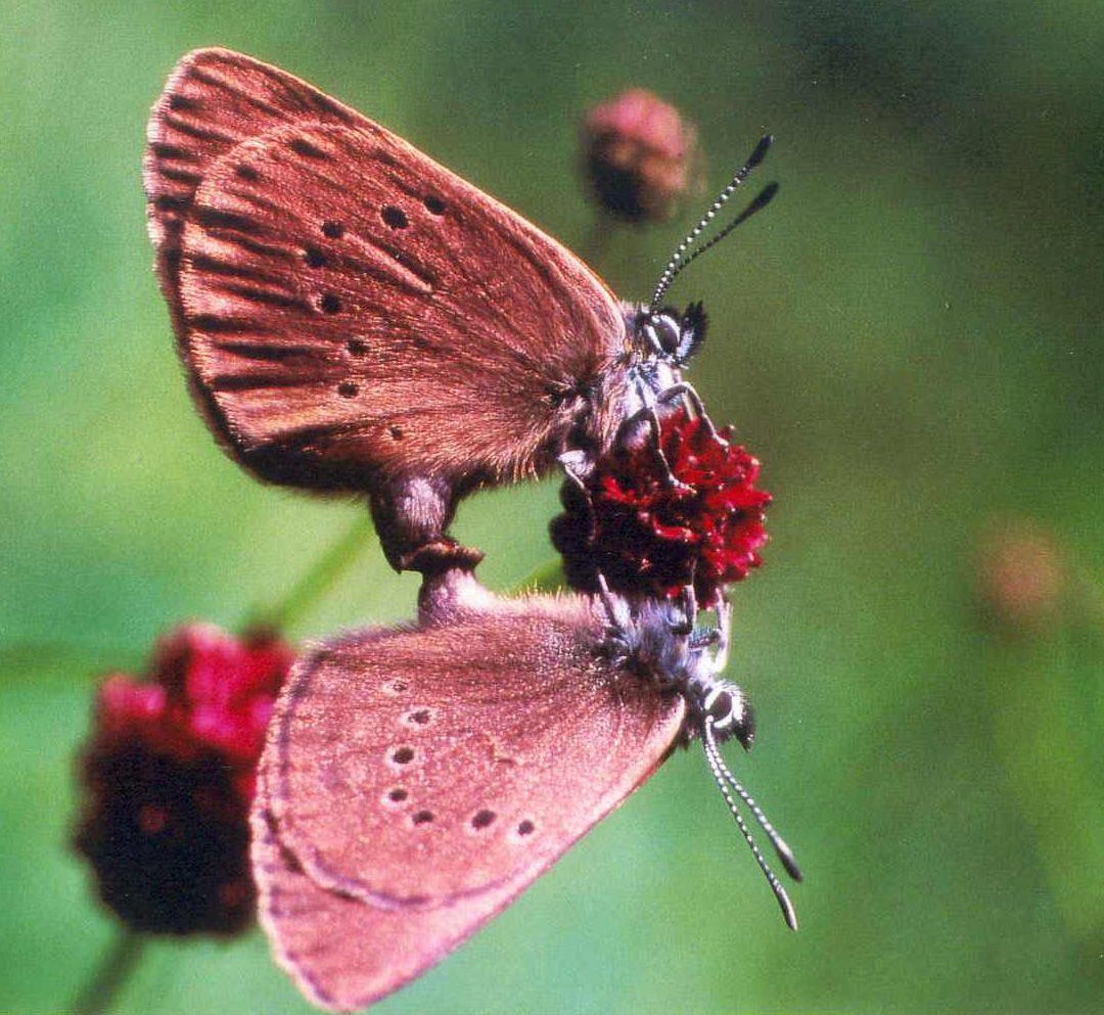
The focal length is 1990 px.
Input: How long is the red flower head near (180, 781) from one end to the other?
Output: 1 cm.
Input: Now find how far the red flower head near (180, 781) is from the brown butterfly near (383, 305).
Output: 2 cm.
